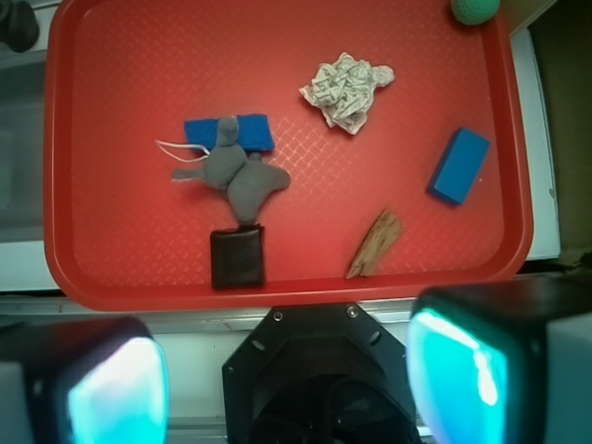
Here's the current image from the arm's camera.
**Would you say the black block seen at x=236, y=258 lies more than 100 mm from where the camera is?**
Yep

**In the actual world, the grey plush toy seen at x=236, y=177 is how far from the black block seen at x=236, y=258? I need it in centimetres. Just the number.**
6.2

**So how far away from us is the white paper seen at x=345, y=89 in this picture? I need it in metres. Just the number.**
0.268

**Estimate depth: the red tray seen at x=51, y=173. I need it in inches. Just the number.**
10.4

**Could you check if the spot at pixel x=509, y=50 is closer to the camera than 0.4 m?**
Yep

